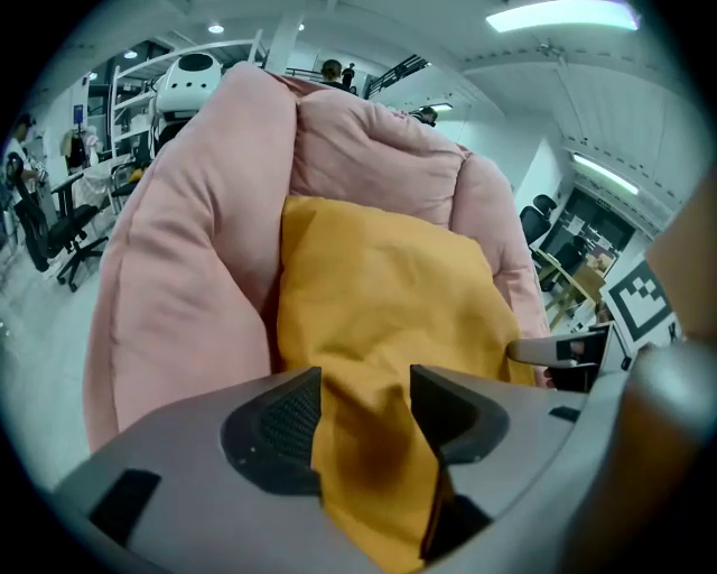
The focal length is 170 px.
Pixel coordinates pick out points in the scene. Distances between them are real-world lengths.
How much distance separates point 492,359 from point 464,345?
0.043 meters

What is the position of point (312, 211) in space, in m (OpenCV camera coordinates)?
(-0.060, -0.088, 0.182)

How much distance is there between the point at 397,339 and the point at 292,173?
0.890ft

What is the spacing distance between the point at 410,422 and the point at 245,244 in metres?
0.209

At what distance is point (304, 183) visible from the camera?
0.227m

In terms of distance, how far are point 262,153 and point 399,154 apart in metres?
0.216

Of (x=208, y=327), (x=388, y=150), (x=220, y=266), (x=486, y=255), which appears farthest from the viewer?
(x=486, y=255)

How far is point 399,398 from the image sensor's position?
0.341 ft

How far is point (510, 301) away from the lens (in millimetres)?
273

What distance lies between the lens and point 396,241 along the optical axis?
6.49 inches

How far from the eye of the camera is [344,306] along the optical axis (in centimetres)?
13.2

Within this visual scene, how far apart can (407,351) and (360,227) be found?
0.409ft

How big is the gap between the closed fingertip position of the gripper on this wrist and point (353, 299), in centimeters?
5.2

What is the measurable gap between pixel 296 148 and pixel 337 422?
33.5 centimetres

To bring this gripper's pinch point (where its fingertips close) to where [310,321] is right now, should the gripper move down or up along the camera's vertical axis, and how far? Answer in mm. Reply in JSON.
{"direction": "up", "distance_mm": 26}

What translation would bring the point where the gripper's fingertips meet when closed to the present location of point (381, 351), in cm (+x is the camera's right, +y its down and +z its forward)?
(0.6, -0.5, 1.1)

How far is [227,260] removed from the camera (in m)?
0.130

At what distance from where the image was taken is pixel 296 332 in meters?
0.133

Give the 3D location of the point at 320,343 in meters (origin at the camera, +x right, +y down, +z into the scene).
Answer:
(-0.032, 0.043, 0.121)

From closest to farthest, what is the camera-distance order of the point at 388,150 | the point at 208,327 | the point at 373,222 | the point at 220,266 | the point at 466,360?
the point at 208,327, the point at 220,266, the point at 466,360, the point at 373,222, the point at 388,150

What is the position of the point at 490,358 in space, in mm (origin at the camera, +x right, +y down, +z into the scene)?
(135, 76, 147)

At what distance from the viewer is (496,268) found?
1.014 ft

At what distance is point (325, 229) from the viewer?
0.165m

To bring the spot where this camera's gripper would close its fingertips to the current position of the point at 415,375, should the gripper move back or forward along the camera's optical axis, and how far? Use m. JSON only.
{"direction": "back", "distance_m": 0.026}

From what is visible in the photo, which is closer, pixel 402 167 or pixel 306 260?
pixel 306 260

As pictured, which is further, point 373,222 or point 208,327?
point 373,222

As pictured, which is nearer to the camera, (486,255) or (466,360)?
(466,360)
